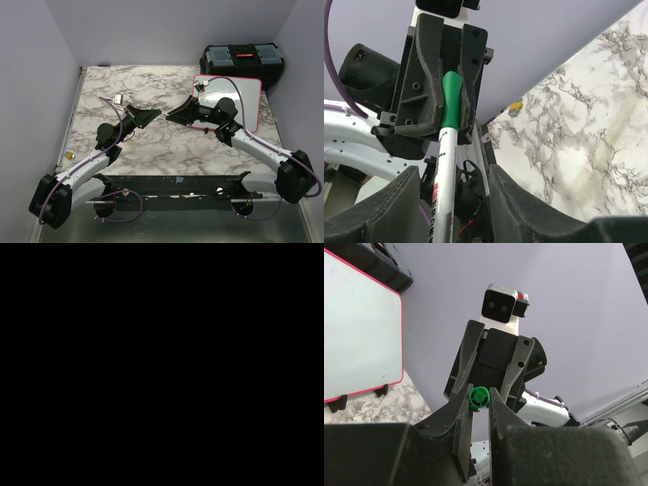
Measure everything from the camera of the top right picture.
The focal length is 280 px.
Please tell me whether point x=492, y=104 or the white-barrelled marker at x=438, y=175 is farther from the camera.
point x=492, y=104

From this vantage point, how far off is the green cap at x=452, y=101, in m? Leave out the unit.
0.16

Which is the more faraway one, point x=399, y=154 or point x=366, y=29?
point x=366, y=29

